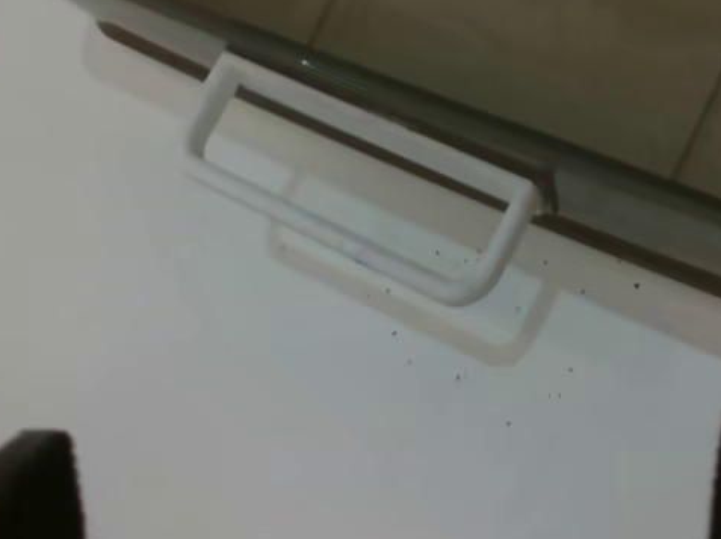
Q1. depth of point <398, 387>
A1. It's roughly 29.7 centimeters from the lens.

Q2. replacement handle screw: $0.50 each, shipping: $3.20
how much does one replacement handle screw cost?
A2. one replacement handle screw costs $0.50.

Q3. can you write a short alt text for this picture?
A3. a white surface with a white bar handle, next to a tan tiled floor.

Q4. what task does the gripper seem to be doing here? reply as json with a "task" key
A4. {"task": "reaching toward a white panel with a handle, maybe to open or close it"}

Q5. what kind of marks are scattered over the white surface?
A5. small dark specks

Q6. Assess if point <286, 23> is at a larger distance from the camera than point <635, 80>. Write 1 for yes and 0 for no.
A6. 1

Q7. What's the camera's distance to the drawer located at <564, 8>?
A7. 30.5 centimeters or so.

